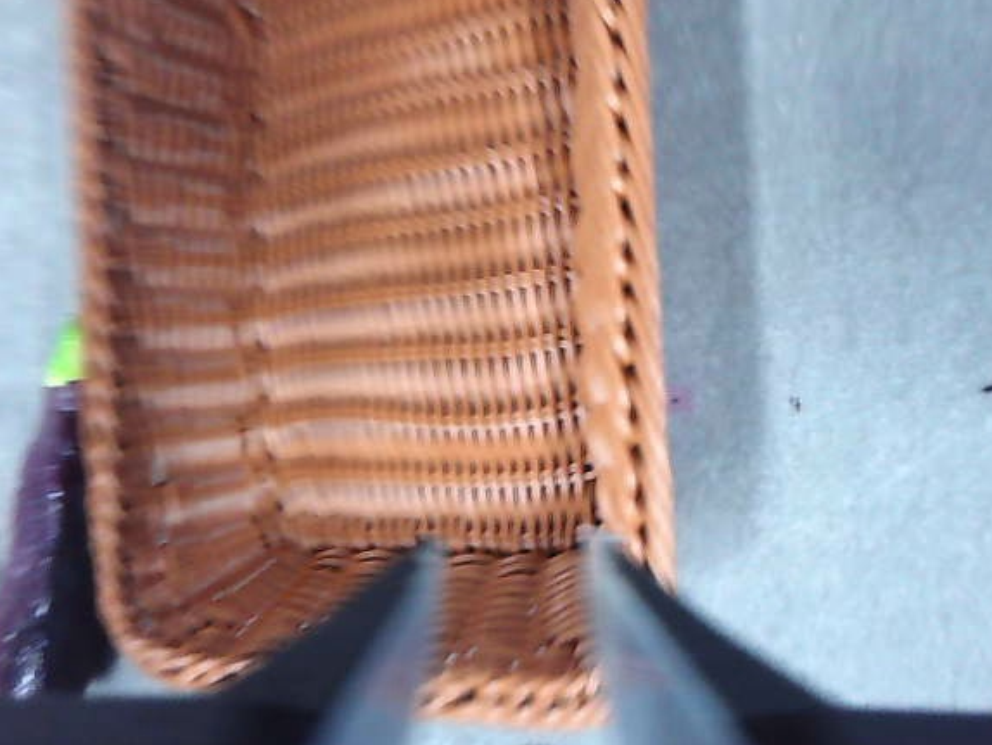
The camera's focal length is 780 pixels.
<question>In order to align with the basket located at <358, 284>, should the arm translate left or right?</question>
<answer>Left</answer>
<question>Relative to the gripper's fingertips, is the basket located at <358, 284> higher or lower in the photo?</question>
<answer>Higher</answer>
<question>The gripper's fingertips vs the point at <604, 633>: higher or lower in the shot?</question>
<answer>Higher</answer>
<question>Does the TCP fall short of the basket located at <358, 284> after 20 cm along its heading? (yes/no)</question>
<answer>No</answer>
